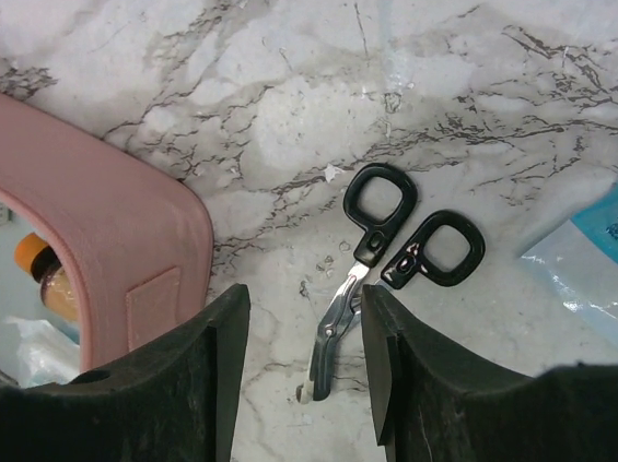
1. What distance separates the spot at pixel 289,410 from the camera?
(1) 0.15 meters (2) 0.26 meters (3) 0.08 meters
2
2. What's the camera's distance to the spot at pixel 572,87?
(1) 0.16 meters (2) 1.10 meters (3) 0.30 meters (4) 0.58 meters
1
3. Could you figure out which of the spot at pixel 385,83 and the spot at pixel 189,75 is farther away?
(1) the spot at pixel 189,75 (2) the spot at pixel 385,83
1
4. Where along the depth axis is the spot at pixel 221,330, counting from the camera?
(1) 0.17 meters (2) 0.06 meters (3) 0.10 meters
3
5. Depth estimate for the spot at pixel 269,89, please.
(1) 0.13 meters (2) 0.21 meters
2
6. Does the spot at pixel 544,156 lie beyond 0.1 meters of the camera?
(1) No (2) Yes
2
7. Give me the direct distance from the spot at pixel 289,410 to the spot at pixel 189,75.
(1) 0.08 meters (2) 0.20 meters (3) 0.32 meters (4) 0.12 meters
2
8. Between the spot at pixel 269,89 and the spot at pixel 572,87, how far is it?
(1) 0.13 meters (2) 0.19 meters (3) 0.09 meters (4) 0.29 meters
1
